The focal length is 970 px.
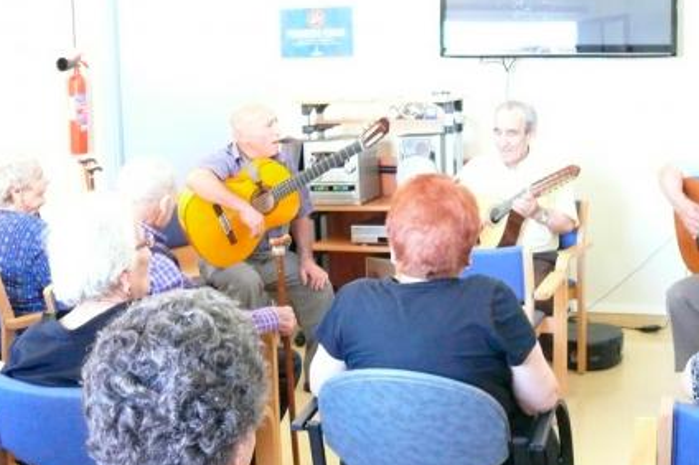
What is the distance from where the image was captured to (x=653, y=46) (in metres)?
4.61

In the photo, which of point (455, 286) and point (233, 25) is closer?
point (455, 286)

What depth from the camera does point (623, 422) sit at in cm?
357

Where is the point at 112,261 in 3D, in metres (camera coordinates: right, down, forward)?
(-0.50, 0.06, 2.05)

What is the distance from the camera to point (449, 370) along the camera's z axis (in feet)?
6.51

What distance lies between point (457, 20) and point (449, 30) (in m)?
0.06

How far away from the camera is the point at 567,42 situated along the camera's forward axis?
15.5 ft

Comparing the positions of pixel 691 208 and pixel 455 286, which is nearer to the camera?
pixel 455 286

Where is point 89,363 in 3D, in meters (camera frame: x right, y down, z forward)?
(-0.34, 0.17, 1.28)

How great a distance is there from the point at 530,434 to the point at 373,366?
0.37 meters

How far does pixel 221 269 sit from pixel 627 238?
220cm

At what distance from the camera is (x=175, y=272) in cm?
272

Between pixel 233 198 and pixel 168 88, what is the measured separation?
1929 mm

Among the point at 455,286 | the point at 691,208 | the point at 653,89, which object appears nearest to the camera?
the point at 455,286

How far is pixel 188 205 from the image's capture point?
3845 millimetres

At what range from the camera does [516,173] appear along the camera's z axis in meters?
3.92

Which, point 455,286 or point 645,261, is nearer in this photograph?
point 455,286

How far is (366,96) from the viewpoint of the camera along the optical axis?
16.7 feet

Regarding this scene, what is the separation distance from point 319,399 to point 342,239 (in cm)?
274

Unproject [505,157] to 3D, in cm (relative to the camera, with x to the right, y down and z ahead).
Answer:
(63, -31, 393)

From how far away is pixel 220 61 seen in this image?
5348 millimetres

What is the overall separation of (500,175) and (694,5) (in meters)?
1.50

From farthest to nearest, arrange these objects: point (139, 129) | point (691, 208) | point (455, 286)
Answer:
point (139, 129) > point (691, 208) > point (455, 286)
